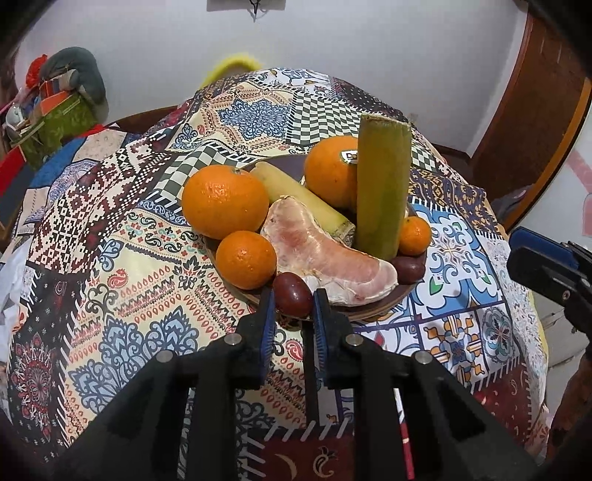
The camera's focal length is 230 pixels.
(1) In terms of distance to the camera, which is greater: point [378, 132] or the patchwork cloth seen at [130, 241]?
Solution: patchwork cloth seen at [130, 241]
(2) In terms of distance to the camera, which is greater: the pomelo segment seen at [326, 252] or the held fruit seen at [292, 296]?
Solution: pomelo segment
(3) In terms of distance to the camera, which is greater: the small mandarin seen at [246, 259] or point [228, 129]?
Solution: point [228, 129]
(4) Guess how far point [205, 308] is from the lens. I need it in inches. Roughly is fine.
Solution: 5
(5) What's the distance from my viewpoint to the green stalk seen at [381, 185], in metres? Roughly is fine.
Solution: 0.13
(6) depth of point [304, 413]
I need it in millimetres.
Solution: 103
